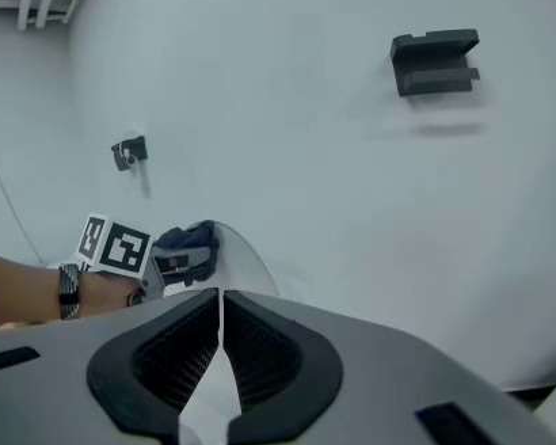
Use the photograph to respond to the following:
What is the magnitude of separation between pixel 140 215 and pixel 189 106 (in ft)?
2.264

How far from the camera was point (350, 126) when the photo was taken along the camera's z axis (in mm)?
444

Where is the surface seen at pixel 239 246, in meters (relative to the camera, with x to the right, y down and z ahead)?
(-0.065, 0.042, 0.348)

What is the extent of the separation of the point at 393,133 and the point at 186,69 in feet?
2.167

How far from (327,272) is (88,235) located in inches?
22.57

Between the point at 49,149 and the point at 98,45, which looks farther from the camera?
the point at 49,149

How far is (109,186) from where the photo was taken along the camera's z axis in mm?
1017

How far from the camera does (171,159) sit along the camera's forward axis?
2.318 feet

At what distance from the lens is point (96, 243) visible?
177mm

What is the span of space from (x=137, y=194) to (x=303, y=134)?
89.5 cm

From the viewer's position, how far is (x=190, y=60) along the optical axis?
0.512 meters

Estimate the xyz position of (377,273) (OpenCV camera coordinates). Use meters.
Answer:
(0.265, 0.136, 0.545)

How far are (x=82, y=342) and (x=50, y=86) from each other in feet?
7.130

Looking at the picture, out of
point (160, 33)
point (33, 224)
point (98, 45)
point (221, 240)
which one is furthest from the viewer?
point (33, 224)

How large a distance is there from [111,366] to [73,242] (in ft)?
6.389

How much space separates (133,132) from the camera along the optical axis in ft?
2.289

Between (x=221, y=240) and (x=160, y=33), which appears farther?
(x=160, y=33)

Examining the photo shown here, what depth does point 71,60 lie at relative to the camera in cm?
78.4

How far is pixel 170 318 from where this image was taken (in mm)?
73

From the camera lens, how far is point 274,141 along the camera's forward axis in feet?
1.725

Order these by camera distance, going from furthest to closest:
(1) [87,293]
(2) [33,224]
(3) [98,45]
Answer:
(2) [33,224]
(3) [98,45]
(1) [87,293]

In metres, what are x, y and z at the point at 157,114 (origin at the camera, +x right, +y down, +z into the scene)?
(-0.469, -0.434, 0.650)

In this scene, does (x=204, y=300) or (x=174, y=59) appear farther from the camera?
(x=174, y=59)
